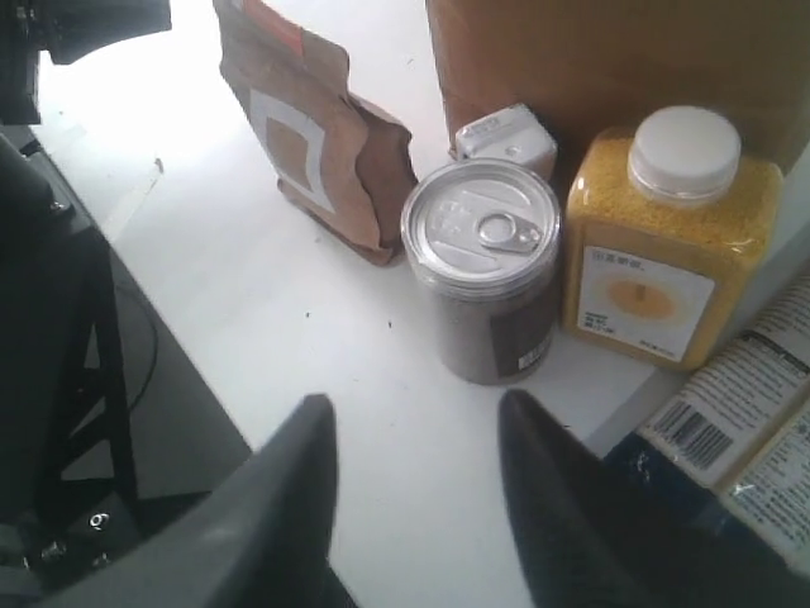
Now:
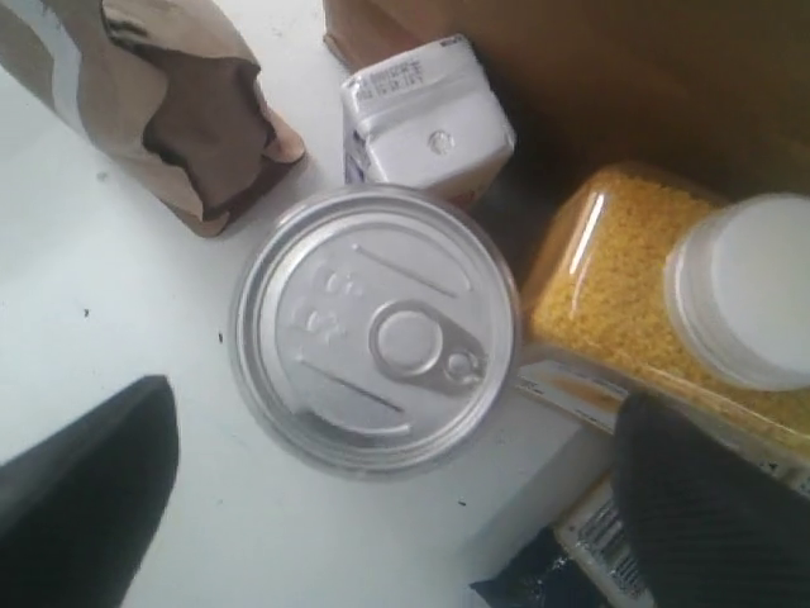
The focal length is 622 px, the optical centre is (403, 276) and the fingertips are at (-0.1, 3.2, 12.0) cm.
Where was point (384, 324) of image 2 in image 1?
[482, 224]
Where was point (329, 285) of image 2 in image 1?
[451, 210]
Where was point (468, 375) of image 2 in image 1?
[532, 241]
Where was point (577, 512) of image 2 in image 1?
[652, 417]
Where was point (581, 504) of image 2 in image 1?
[654, 414]
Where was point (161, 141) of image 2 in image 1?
[361, 173]
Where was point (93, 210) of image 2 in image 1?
[309, 259]
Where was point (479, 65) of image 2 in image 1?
[532, 114]
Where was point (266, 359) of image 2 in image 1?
[421, 243]
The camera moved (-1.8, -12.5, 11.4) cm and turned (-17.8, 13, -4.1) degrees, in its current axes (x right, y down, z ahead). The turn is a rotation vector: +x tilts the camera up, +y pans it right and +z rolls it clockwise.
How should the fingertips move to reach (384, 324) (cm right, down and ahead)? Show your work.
Match in image 1: (482, 224)
Lens distortion: small
With the camera's turn undone = (482, 224) rotated by (17.8, -13, 4.1) degrees = (351, 18)
Shift in y = 18 − 324 = -306 px
Pixels from centre = 18 − 276 = -258 px
Depth = (focal length × move down − pixels from centre × move ahead) / shift = (622 × (-12.5) − (-258) × 11.4) / (-306) = (-7775 − (-2941.2)) / (-306) = -4833.8 / (-306) = 15.8 cm
Right of the camera = (x − centre x) × depth / focal length = (384 − 403) × 15.8 / 622 = -0.5 cm
Down from the camera = (y − centre y) × depth / focal length = (324 − 276) × 15.8 / 622 = 1.2 cm
From the fingertips = (right, down, depth) − fingertips = (-0.5, 1.2, 15.8) − (-0.1, 3.2, 12.0) = (-0.4, -2.0, 3.8) cm
Would the fingertips close on that exact spot? no
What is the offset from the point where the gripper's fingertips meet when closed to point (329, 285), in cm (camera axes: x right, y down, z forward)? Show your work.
Match in image 1: (451, 210)
Lens distortion: small
With the camera's turn undone = (451, 210) rotated by (17.8, -13, 4.1) degrees = (319, -2)
Shift in y = -2 − 285 = -287 px
Pixels from centre = -2 − 276 = -278 px
Depth = (focal length × move down − pixels from centre × move ahead) / shift = (622 × (-12.5) − (-278) × 11.4) / (-287) = (-7775 − (-3169.2)) / (-287) = -4605.8 / (-287) = 16.0 cm
Right of the camera = (x − centre x) × depth / focal length = (329 − 403) × 16.0 / 622 = -1.9 cm
Down from the camera = (y − centre y) × depth / focal length = (285 − 276) × 16.0 / 622 = 0.2 cm
From the fingertips = (right, down, depth) − fingertips = (-1.9, 0.2, 16.0) − (-0.1, 3.2, 12.0) = (-1.8, -3.0, 4.0) cm
Would the fingertips close on that exact spot? no
